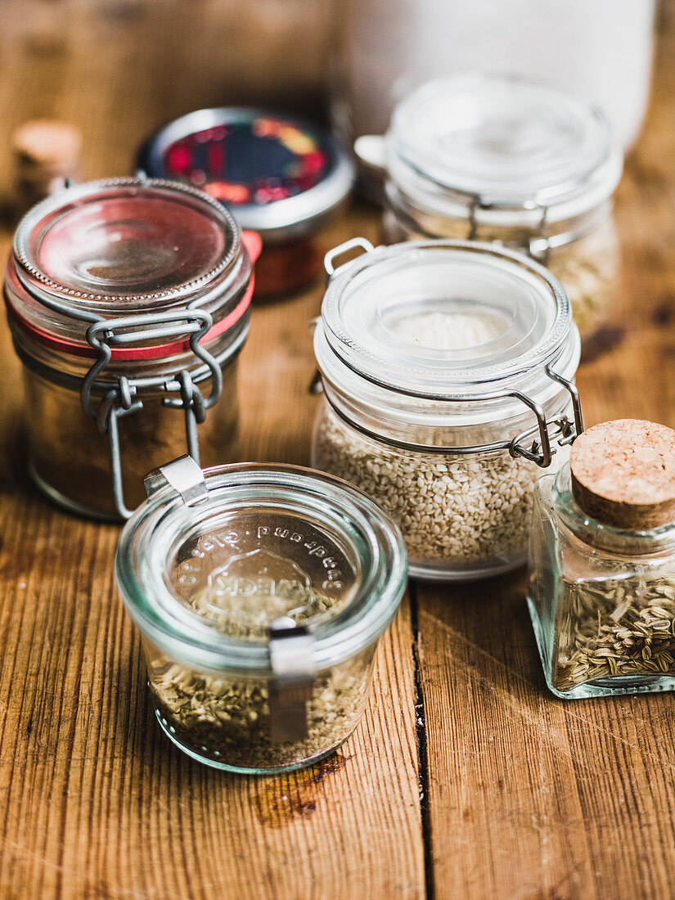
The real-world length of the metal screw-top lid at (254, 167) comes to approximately 7 centimeters.
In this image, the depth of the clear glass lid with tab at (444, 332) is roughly 44 centimeters.
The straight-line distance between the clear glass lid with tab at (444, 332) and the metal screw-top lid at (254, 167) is 15 centimeters.
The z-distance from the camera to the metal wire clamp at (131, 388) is 43 centimeters.
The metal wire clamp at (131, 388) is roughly 4 centimeters across.
